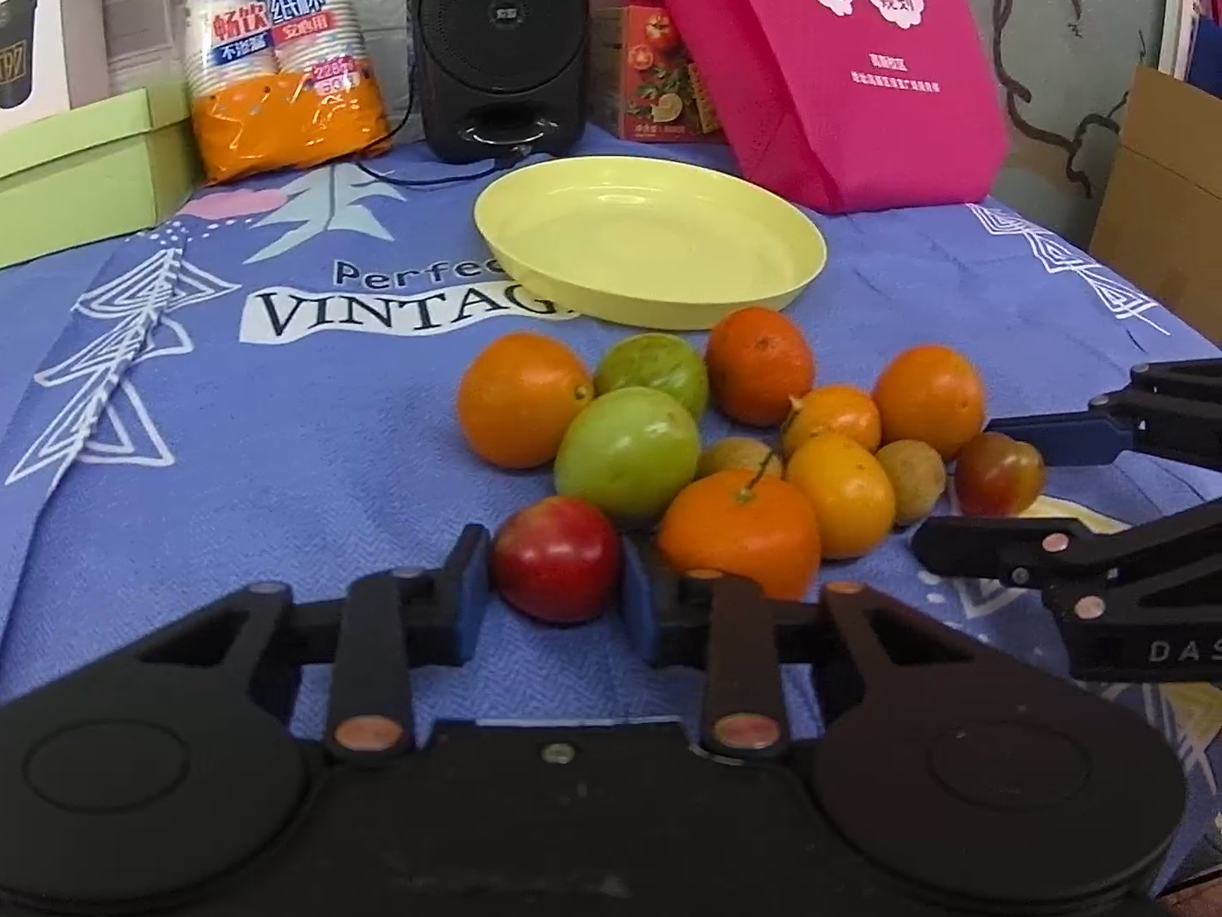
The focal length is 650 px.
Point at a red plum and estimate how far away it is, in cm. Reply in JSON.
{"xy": [555, 558], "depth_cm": 13.4}
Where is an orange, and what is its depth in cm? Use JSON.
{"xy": [739, 532], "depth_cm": 13.7}
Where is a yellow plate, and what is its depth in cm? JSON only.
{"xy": [649, 238], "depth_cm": 34.3}
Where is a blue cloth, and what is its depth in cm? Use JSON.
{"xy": [229, 441], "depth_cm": 20.1}
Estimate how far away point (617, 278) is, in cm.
30.1
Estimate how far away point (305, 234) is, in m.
0.339
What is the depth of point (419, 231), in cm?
35.0
